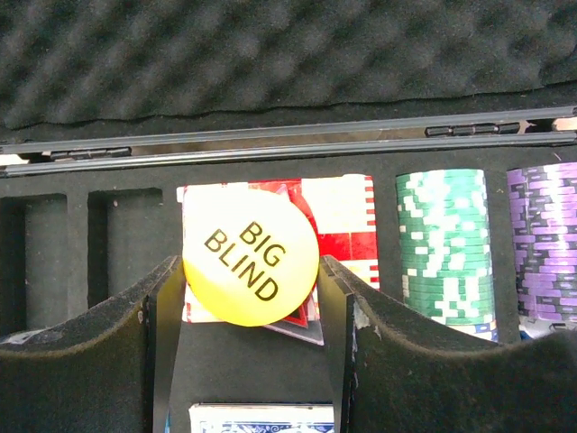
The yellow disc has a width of 0.049 m.
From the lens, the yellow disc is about 0.144 m away.
